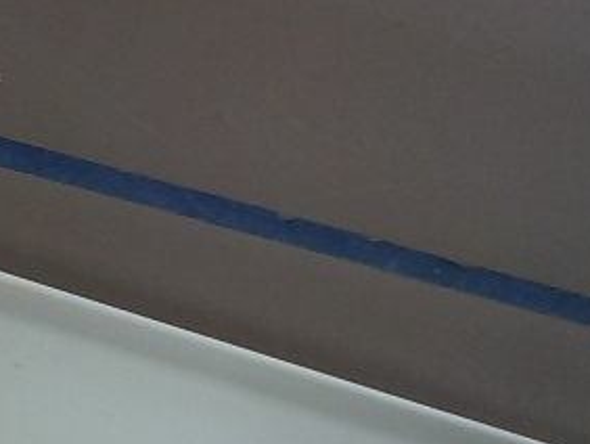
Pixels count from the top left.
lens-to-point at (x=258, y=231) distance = 13.2 inches
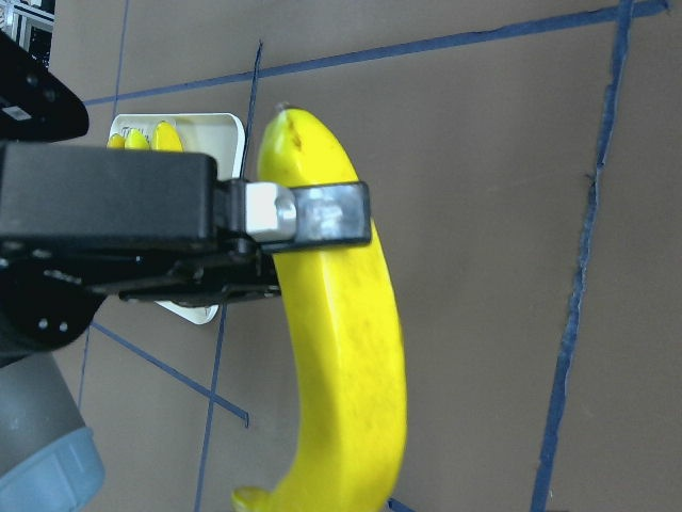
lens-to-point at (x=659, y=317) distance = 11.9 inches
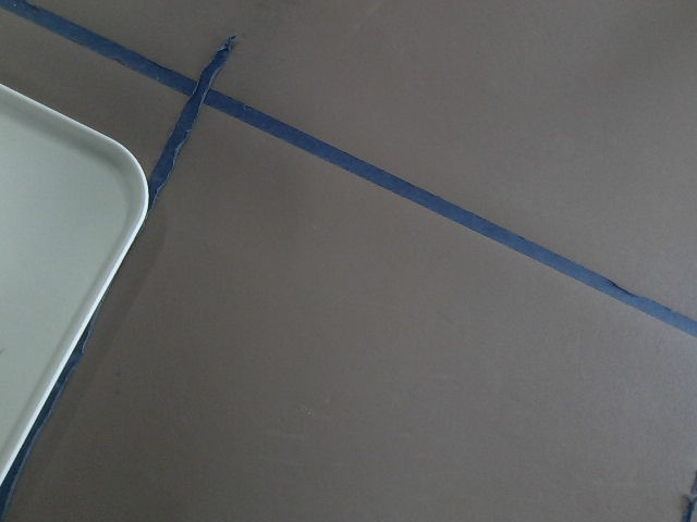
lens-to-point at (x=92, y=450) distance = 10.7 inches
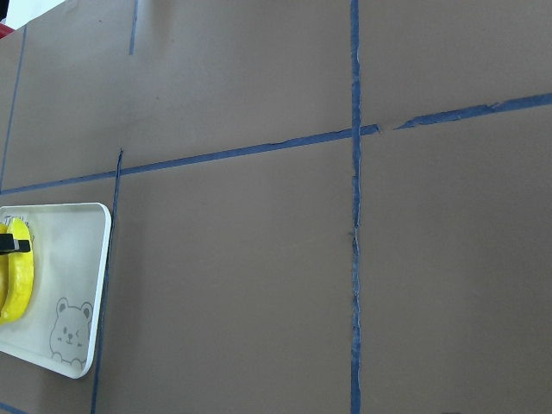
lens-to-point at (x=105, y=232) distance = 24.2 inches
